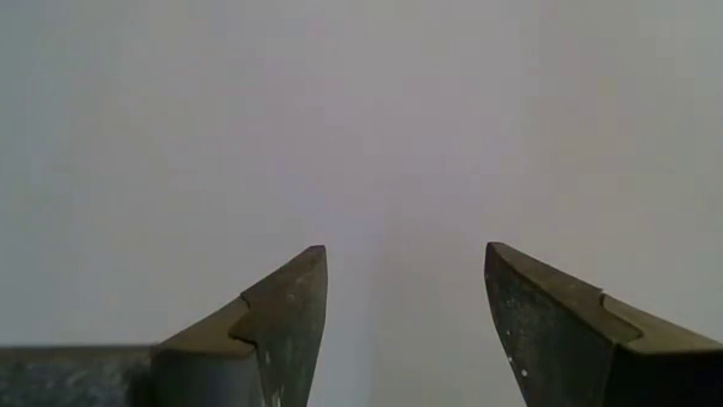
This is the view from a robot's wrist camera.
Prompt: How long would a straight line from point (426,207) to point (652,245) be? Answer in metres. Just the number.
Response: 0.132

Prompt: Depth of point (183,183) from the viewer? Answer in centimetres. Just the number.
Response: 28.7

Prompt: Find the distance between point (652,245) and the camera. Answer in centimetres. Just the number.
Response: 22.7

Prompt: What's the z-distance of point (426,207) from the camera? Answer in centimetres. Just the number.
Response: 25.4

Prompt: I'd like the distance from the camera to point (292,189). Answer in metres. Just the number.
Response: 0.272

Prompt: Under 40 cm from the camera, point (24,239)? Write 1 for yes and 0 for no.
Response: 1

